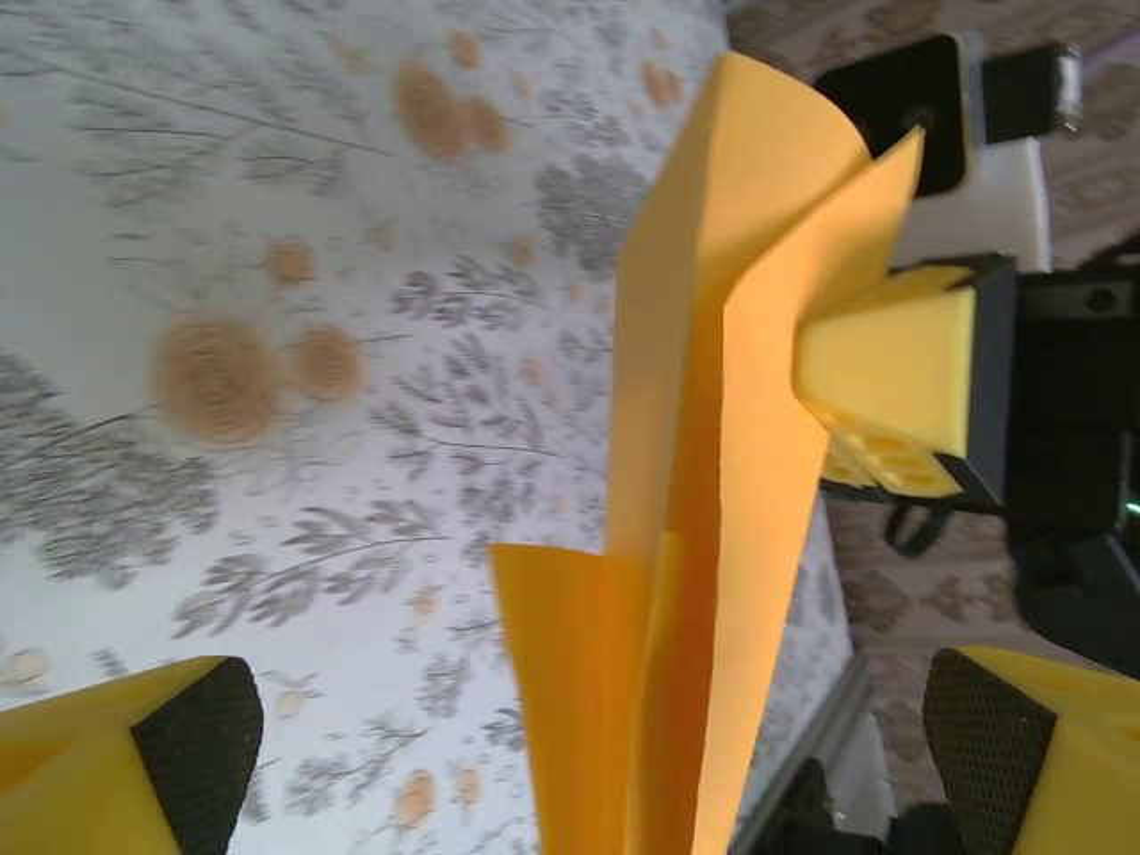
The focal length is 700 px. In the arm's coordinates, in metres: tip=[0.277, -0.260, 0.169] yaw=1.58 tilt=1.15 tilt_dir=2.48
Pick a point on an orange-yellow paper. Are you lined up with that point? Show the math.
Orange-yellow paper: pixel (643, 645)
Where the gripper would land if lowered vertically: (104, 682)
Error right in the picture ≈ 0.022 m
Error up in the picture ≈ 0.006 m
Picture right, in the arm's axes = (cos(yaw), sin(yaw)) = (cos(1.58), sin(1.58)) = (-0.009, 1.000)
Picture up, in the arm's axes = (-sin(yaw), cos(yaw)) = (-1.000, -0.009)
Move = error right · picture right + error up · picture up = 0.022 · (-0.009, 1.000) + 0.006 · (-1.000, -0.009) = (-0.006, 0.022) m
Goal = tip + move = (0.277, -0.260) + (-0.006, 0.022) = (0.271, -0.238) m
Length of the move = √((-0.006)² + 0.022²) = 0.023 m
Lined up (within 0.02 m)? 0.023 ≥ 0.02, so no
